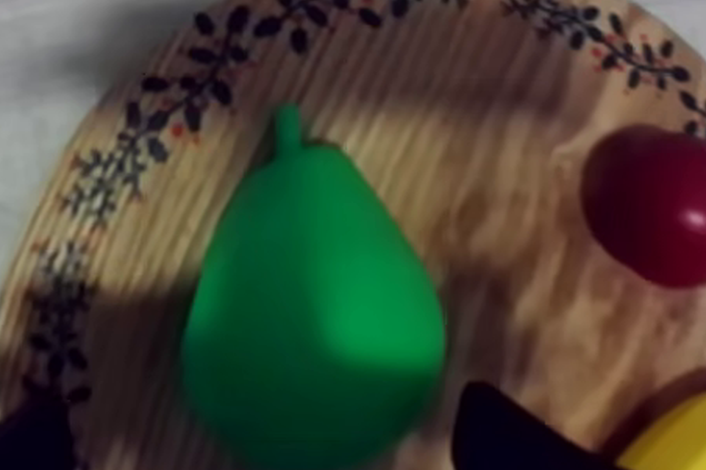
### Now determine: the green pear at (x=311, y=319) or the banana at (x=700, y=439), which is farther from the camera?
banana

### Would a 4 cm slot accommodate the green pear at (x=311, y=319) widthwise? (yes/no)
no

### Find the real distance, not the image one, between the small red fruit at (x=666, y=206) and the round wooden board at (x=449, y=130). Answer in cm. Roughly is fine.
7

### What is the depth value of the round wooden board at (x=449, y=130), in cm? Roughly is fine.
17

